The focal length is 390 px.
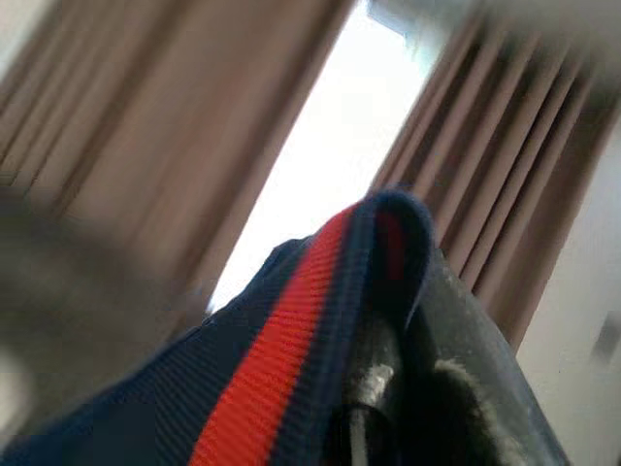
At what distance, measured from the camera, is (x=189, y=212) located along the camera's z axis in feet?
3.521

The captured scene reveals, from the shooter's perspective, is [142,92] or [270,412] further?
[142,92]

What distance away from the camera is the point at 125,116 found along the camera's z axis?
1.064m

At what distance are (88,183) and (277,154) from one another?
0.505 metres

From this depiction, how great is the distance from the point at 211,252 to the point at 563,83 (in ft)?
3.646

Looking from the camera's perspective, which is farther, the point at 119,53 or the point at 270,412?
the point at 119,53

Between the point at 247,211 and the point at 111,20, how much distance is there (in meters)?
0.644

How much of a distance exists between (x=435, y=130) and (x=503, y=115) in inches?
8.20

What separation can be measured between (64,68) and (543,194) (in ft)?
4.456

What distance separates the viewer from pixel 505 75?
45.80 inches

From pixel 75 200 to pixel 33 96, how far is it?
0.302 meters

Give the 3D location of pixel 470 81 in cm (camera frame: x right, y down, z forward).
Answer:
(46.3, -43.0, 115.1)

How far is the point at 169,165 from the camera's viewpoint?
1.071 m

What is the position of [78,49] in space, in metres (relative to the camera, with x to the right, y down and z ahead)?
(-0.633, -0.483, 1.065)

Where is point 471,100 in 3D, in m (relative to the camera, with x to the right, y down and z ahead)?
(0.459, -0.368, 1.136)

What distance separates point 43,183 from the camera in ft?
3.391

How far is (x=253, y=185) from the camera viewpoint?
108.8 centimetres

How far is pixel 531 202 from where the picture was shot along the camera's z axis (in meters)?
1.092

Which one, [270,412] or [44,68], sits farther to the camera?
[44,68]

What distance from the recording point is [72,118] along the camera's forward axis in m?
1.044

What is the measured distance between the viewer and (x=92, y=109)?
1.057 m
